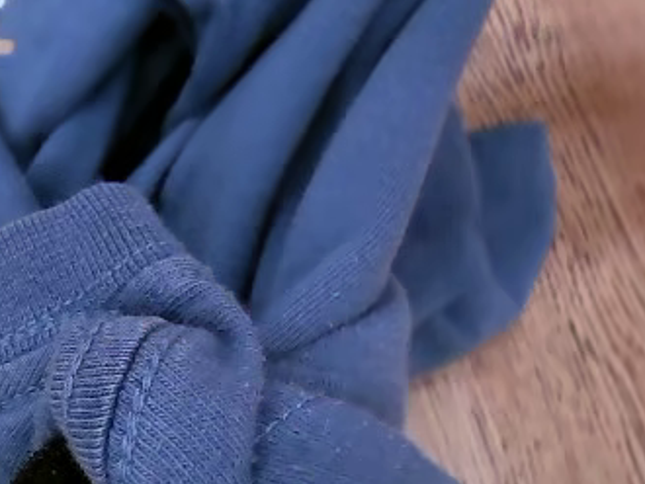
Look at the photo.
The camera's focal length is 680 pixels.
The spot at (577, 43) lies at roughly 28.7 cm from the camera.
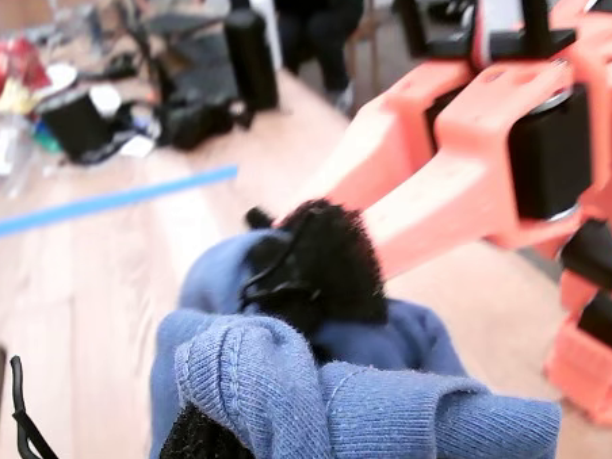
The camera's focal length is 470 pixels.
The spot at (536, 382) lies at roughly 43.5 cm from the camera.
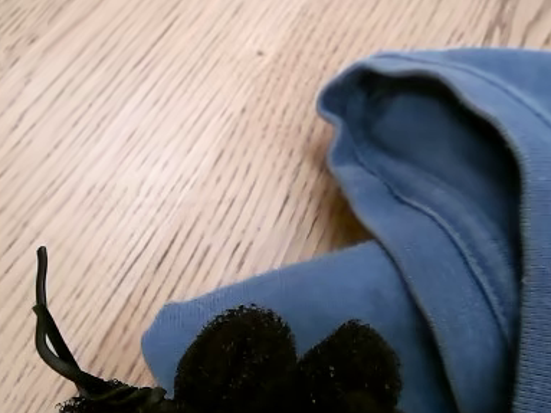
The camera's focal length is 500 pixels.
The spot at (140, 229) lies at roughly 15.1 cm from the camera.
